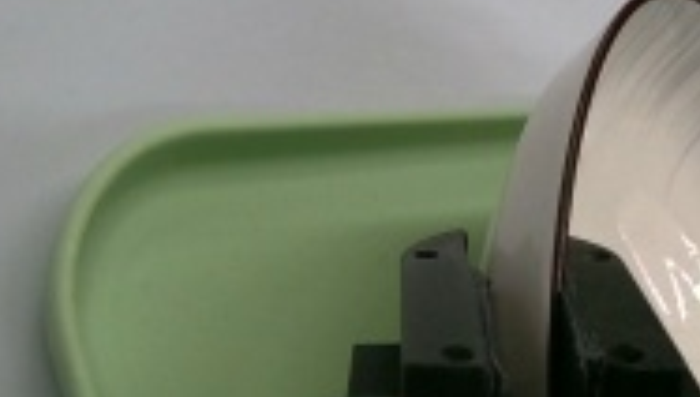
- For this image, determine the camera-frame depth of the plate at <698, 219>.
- 7.3 inches
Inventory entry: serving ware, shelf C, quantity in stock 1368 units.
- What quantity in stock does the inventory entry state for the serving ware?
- 1368 units
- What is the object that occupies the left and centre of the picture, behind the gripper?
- A shallow green tray
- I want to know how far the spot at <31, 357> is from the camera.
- 5.2 inches
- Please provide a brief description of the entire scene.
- A black two-fingered gripper holds a cream-coloured dish with a dark brown rim, tilted on its side. Behind it, a shallow green tray with rounded corners rests on a plain pale grey surface.
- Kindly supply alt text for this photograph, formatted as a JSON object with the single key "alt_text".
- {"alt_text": "A black gripper grasping the edge of a cream dish with a dark rim, beside a green tray on a pale surface."}
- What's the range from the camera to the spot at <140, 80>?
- 6.4 inches
